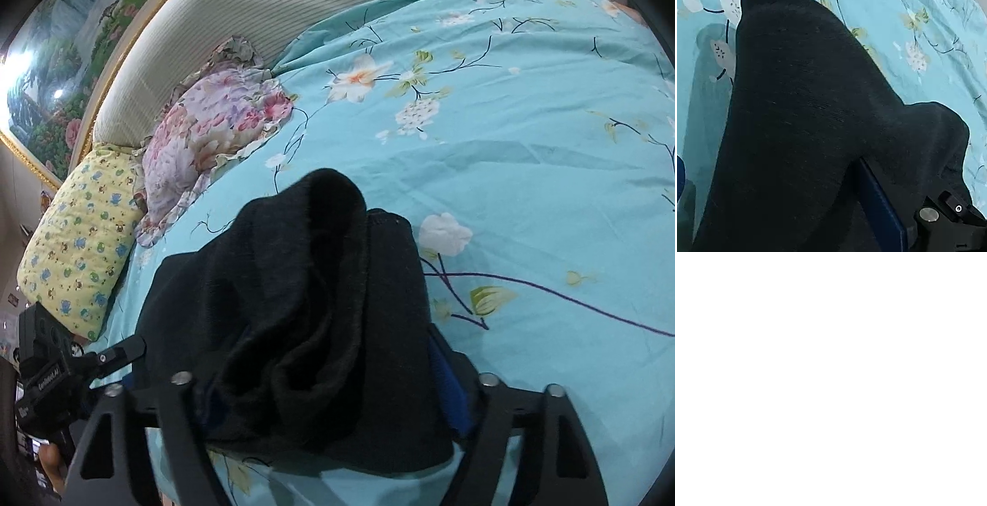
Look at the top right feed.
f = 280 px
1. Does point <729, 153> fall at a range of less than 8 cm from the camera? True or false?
False.
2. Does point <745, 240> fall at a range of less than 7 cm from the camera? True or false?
False.
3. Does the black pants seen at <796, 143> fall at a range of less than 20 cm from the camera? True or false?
True.
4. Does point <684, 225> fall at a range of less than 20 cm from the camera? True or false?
True.
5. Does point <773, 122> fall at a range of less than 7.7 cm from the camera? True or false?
False.
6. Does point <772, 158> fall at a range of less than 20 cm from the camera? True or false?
True.
